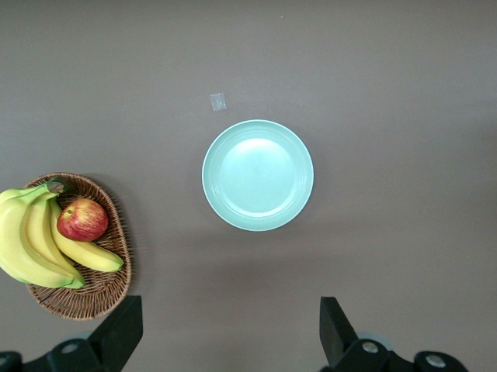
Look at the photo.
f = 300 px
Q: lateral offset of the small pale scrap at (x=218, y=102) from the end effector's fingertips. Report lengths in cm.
Left by 4.9 cm
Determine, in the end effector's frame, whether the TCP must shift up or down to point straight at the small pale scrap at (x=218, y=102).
Up
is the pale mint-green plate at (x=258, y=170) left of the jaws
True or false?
False
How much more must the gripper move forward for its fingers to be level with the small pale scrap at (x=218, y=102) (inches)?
15.8 in
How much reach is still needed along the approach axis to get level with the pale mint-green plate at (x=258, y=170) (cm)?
39.5 cm
